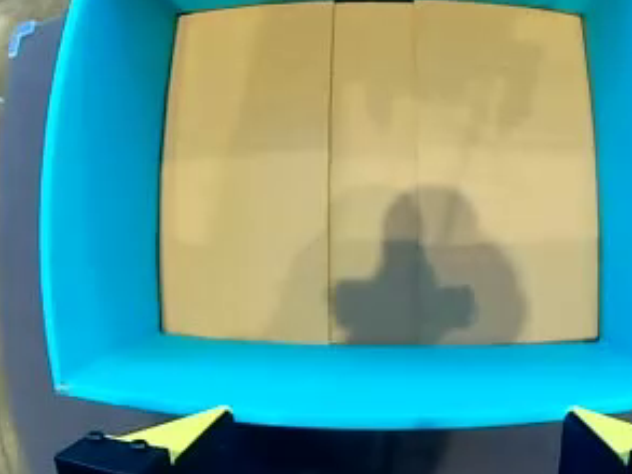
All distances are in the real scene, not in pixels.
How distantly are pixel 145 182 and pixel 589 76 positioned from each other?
37.0 cm

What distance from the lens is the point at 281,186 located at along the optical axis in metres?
0.35

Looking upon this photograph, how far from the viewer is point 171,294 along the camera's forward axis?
36.8cm

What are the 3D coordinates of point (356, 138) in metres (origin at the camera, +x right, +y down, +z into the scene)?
(0.030, -0.075, 0.341)

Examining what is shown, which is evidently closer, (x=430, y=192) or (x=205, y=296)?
(x=430, y=192)

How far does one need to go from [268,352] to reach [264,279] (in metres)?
0.06

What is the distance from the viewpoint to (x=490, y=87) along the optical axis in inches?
12.73

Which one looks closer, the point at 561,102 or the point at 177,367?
the point at 177,367

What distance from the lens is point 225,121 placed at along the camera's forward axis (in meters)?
0.36

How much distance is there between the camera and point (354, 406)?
0.22m

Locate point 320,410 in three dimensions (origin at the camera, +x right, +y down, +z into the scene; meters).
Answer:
(0.000, 0.086, 0.215)

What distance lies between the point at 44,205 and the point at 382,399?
223mm

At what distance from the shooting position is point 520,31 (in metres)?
0.32

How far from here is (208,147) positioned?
36.3 cm

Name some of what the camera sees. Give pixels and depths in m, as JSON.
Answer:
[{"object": "shoebox", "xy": [106, 169], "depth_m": 0.297}]

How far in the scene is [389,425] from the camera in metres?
0.21

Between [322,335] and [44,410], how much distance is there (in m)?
0.33

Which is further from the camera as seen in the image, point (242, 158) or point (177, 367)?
point (242, 158)
